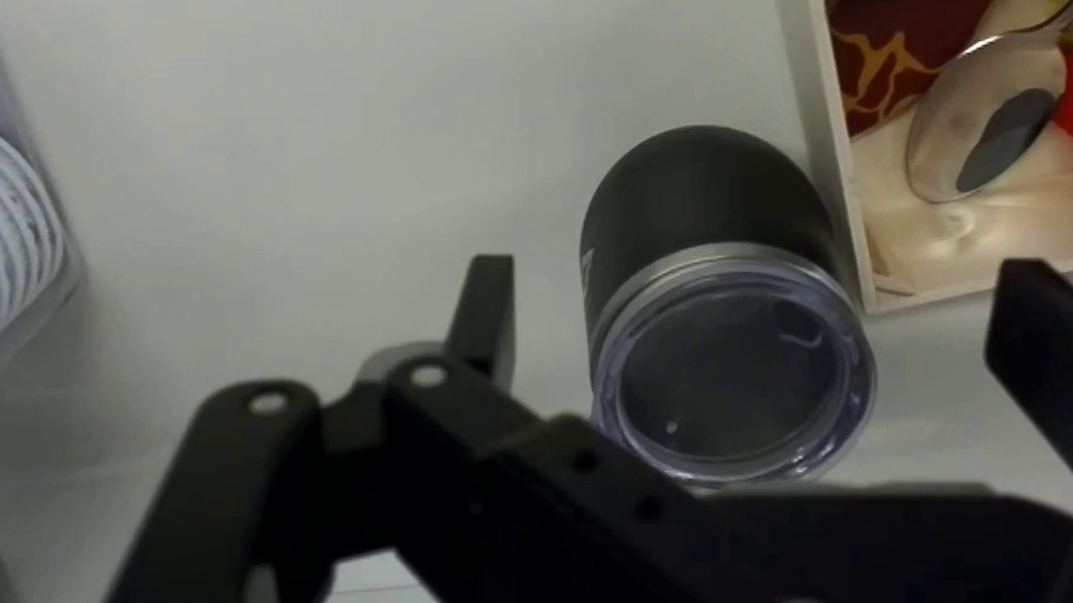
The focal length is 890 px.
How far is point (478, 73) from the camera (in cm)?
33.5
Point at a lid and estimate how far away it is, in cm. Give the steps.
Location: (734, 380)
Endpoints: (594, 365), (873, 365)
Size in pixels = 873 - 594 = 279 px
Actual size ~ 7.8 cm
Distance = focal length * actual size / size in pixels = 890 * 7.8 / 279 = 24.9 cm
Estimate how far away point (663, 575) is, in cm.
7.3
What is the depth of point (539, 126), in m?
0.34
